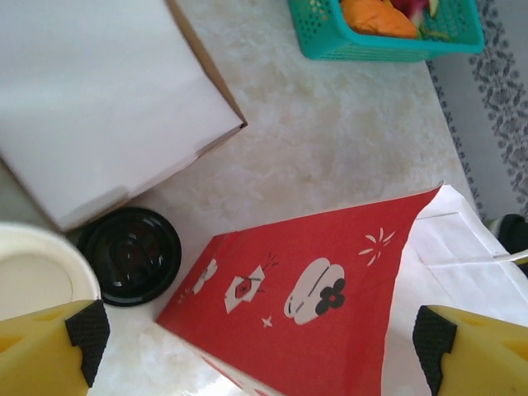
If a hand at the photo's centre retreats from the black round lid, does it go right or left?
Answer: right
Measuring the gap starting at the gripper and ending at the black round lid, which direction would the ruler point, from the camera's view, left or right?
Answer: left
